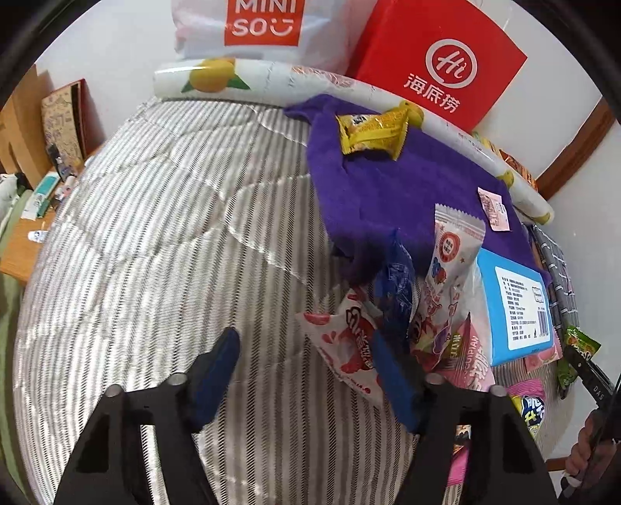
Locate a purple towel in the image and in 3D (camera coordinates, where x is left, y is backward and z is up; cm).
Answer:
[395,182], at (-9.7, -23.4, 9.5)

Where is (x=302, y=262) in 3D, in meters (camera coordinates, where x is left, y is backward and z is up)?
(0.003, -0.167, 0.006)

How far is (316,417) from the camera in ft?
0.402

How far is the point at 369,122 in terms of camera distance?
20.3cm

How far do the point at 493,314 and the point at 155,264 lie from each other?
0.745 feet

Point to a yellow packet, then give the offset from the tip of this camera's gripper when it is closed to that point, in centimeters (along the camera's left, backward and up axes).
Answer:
[372, 131], offset (-6.5, -7.1, 17.2)

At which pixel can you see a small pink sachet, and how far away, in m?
[494,209], 0.270 m

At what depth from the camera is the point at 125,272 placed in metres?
0.127

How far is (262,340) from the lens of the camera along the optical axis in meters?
0.136

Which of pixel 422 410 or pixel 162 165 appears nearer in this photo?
pixel 422 410

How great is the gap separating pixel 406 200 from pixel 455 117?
0.224 meters

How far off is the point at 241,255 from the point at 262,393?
0.089 m

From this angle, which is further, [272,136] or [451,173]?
[451,173]

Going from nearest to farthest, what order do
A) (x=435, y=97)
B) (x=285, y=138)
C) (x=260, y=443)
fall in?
(x=260, y=443) < (x=285, y=138) < (x=435, y=97)

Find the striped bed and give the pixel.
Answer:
[155,232]

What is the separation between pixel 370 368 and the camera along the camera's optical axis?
0.406 feet

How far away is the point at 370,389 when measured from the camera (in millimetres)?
121

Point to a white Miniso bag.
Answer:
[264, 27]

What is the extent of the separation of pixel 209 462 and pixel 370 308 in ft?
0.434

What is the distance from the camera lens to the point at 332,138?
185mm

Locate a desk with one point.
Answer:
(23,241)

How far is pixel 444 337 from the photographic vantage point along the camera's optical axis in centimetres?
10.8

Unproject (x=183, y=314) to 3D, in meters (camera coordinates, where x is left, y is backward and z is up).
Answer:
(0.074, -0.129, -0.027)
